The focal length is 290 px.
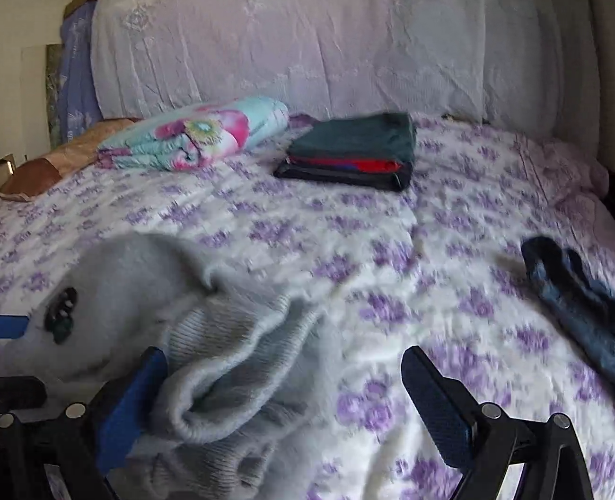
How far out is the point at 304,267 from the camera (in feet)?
1.050

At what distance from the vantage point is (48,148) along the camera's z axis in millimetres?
1182

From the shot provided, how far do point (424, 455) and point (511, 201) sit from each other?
22.41 inches

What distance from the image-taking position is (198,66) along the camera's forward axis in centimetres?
83.3

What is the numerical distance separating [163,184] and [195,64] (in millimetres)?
628

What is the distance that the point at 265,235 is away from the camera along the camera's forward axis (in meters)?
0.384

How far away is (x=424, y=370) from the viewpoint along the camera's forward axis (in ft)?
0.294

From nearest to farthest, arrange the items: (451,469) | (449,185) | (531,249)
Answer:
(451,469) < (531,249) < (449,185)

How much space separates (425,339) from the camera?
237 millimetres

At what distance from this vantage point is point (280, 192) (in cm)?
50.5

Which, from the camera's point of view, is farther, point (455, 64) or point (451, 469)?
point (455, 64)

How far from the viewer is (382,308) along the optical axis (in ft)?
0.880

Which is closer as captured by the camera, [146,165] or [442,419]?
[442,419]

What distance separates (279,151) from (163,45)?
0.678 metres

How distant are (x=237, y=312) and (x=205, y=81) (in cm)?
103.1

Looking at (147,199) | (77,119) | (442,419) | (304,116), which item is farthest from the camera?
(77,119)

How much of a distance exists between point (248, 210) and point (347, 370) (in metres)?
0.314

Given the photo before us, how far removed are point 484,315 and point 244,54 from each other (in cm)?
96.1

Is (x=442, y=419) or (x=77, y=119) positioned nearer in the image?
(x=442, y=419)

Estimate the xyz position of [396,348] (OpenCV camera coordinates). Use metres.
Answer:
(0.076, 0.082, 0.227)

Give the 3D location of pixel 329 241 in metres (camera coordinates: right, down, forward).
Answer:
(0.028, -0.010, 0.365)

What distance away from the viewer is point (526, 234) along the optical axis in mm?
417

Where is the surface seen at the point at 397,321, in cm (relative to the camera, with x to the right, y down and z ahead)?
(8.4, 6.5, 25.5)
